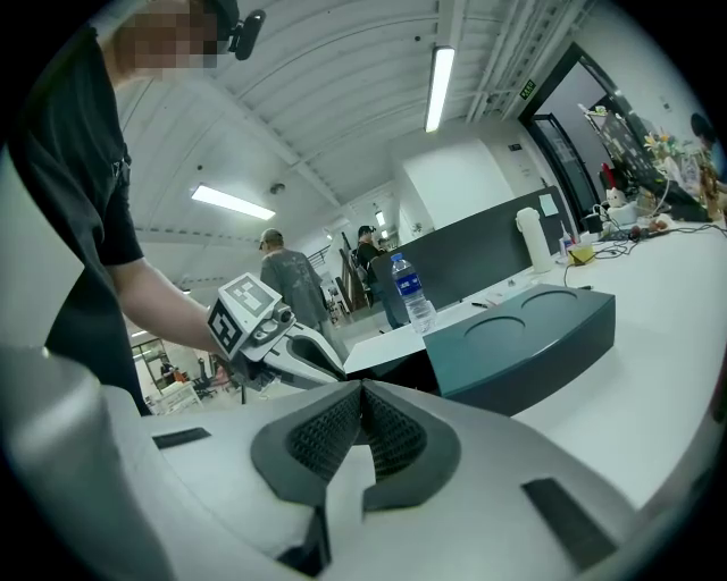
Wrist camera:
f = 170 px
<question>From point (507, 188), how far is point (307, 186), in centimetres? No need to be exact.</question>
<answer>326 cm</answer>
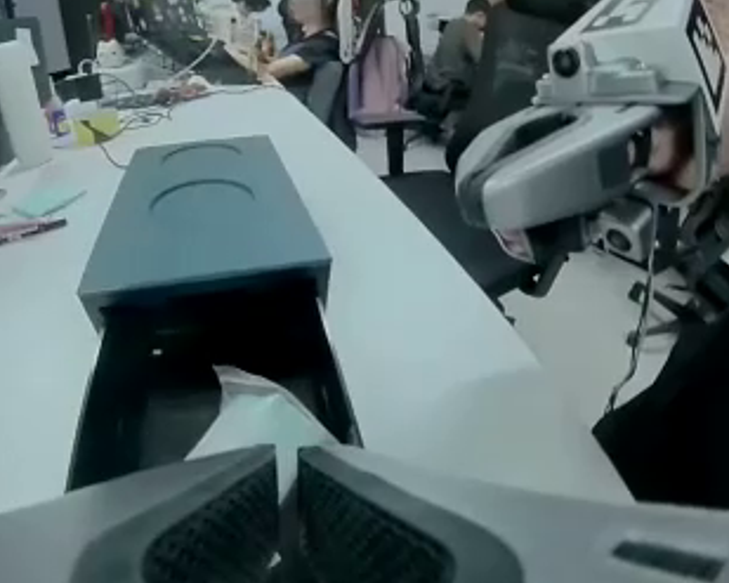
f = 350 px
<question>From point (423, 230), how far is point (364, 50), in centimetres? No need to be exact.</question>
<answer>115 cm</answer>
